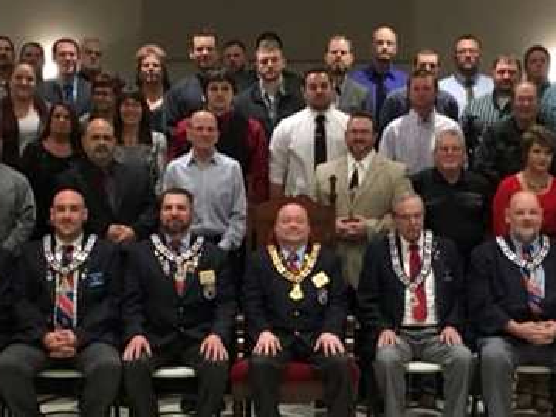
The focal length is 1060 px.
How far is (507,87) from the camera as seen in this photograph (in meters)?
5.88

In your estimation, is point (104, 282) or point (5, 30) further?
point (5, 30)

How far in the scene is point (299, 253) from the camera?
455 cm

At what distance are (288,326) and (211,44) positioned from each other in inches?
92.2

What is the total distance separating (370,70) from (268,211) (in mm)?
1616

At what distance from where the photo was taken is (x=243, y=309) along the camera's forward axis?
4557 mm

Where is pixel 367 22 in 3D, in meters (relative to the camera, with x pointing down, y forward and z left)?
(-1.50, 8.60, -0.73)

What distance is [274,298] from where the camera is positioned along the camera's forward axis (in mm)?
4508

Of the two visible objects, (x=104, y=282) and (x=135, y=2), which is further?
(x=135, y=2)

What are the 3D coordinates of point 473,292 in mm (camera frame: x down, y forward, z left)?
(361, 4571, -843)

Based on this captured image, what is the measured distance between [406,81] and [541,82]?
2.78ft

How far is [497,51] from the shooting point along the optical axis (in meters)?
8.72

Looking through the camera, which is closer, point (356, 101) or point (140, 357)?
point (140, 357)

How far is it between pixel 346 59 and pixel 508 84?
96 centimetres

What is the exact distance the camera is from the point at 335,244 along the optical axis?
4924mm

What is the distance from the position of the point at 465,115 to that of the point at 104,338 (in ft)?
8.24

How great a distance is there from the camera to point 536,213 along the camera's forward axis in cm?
449

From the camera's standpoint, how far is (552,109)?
231 inches

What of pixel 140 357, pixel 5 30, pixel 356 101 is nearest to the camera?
pixel 140 357

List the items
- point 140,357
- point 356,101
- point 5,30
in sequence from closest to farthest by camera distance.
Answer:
1. point 140,357
2. point 356,101
3. point 5,30

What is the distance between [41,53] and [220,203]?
8.82ft

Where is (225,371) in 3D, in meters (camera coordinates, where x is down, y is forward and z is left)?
(0.66, 4.28, 0.21)

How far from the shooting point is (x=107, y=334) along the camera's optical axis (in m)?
4.45
